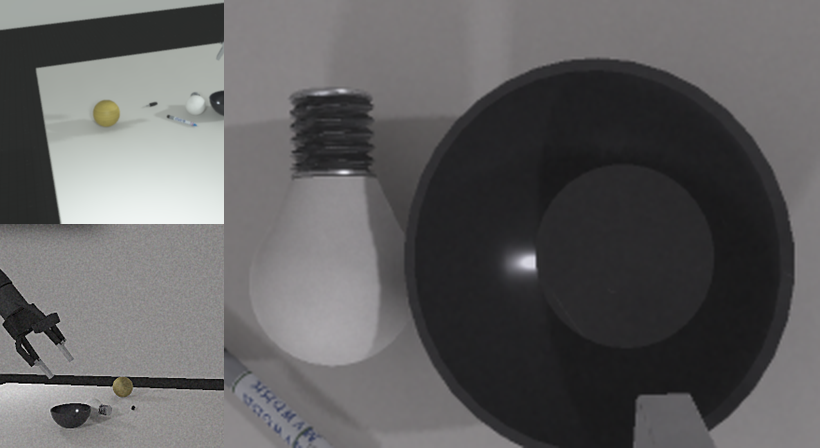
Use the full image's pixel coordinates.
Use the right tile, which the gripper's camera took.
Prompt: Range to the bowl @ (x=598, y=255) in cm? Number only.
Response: 24.4

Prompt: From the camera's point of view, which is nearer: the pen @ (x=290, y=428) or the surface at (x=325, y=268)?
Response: surface at (x=325, y=268)

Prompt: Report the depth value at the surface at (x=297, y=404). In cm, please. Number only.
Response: 28.5

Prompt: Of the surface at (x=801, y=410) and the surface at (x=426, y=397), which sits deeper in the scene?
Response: surface at (x=426, y=397)

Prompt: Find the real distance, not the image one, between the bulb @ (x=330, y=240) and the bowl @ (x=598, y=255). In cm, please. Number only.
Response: 7.6

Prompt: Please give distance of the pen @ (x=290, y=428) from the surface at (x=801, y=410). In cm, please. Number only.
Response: 15.9

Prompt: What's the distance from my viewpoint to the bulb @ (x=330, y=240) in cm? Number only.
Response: 23.0

